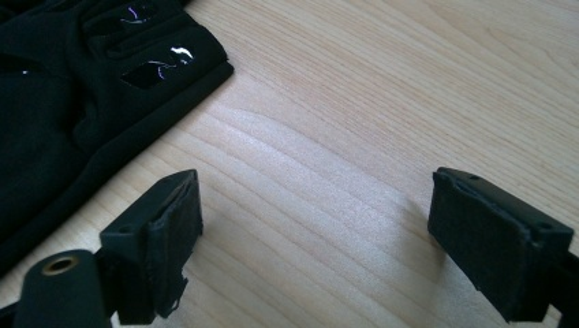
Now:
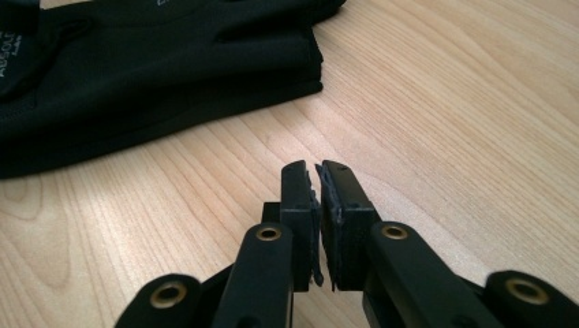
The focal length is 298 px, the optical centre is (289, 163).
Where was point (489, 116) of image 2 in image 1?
[360, 38]
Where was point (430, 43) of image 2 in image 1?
out of view
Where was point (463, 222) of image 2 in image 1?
[342, 137]
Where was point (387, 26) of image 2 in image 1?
out of view
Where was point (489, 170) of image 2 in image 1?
[363, 86]
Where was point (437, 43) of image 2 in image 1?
out of view
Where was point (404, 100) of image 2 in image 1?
[277, 34]
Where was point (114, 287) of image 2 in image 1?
out of view
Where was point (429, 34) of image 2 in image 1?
out of view
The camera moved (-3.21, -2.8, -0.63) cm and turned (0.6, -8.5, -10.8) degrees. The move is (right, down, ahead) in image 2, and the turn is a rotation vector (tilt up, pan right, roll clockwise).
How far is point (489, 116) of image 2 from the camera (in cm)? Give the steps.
Match in image 1: (360, 38)
Lens distortion: small
Without the rotation = (360, 38) rotated by (-0.6, 8.5, 10.8) degrees = (432, 56)
Disparity in y = 56 − 116 = -60 px
Pixels from centre = 56 − 163 = -107 px
Depth = (focal length × move down − pixels from centre × move ahead) / disparity = (298 × (-2.8) − (-107) × (-0.63)) / (-60) = (-834.4 − 67.41) / (-60) = -901.81 / (-60) = 15.0 cm
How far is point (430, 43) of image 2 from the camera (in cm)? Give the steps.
Match in image 1: out of view, so can't triangulate
Depth ≈ 17.2 cm
